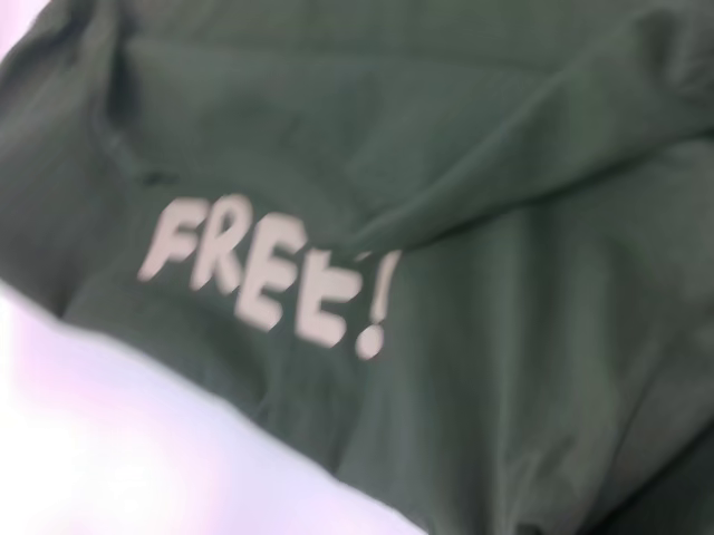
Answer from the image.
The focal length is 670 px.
**Question:** Looking from the camera, how much further away is point x=171, y=174 than point x=461, y=511?
**Answer:** 146 millimetres

**Question:** Looking from the camera, how much further away is point x=203, y=298 than point x=394, y=365?
**Answer:** 80 millimetres

**Question:** Looking from the camera, how much further away is point x=233, y=18 than point x=334, y=371?
**Answer:** 90 millimetres

**Question:** Where along the depth axis is point x=446, y=440, counting from the camera?
**Answer:** 250 millimetres

